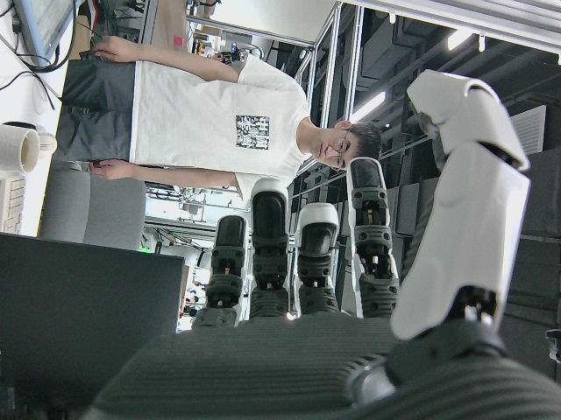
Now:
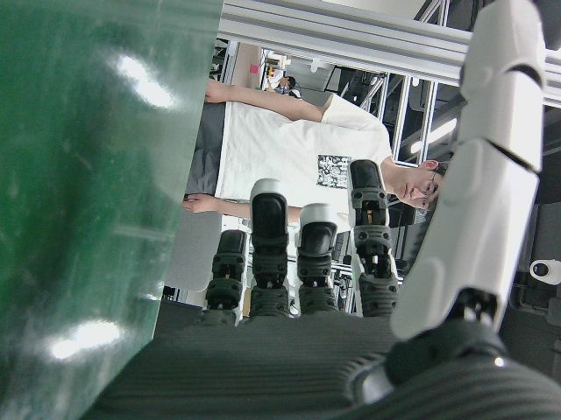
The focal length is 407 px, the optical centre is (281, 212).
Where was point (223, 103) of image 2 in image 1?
[132, 63]
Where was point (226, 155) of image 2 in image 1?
[138, 116]
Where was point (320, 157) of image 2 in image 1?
[238, 118]
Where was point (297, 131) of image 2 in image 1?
[213, 91]
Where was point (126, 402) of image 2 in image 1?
on the gripper
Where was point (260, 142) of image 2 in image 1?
[174, 102]
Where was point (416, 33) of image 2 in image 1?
out of view
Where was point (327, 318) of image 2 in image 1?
on the gripper
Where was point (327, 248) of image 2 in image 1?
moved
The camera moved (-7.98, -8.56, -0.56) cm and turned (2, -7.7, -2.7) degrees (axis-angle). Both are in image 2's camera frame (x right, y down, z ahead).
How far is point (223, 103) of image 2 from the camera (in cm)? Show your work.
Match in image 1: (132, 63)
Lens distortion: small
Without the rotation = (132, 63) rotated by (-2, 7.7, 2.7) degrees = (199, 79)
Parallax in x = 199 - 223 = -24 px
Pixels from centre = 199 - 281 = -82 px
Depth = (focal length * move right - pixels from centre * move ahead) / parallax = (407 * (-7.98) - (-82) * (-0.56)) / (-24) = (-3247.86 - 45.92) / (-24) = -3293.78 / (-24) = 137.2 cm
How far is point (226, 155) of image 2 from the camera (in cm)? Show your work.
Match in image 1: (138, 116)
Lens distortion: small
Without the rotation = (138, 116) rotated by (-2, 7.7, 2.7) degrees = (202, 129)
Parallax in y = 129 - 155 = -26 px
Pixels from centre = 129 - 212 = -83 px
Depth = (focal length * move down - pixels from centre * move ahead) / parallax = (407 * (-8.56) - (-83) * (-0.56)) / (-26) = (-3483.92 - 46.48) / (-26) = -3530.4 / (-26) = 135.8 cm
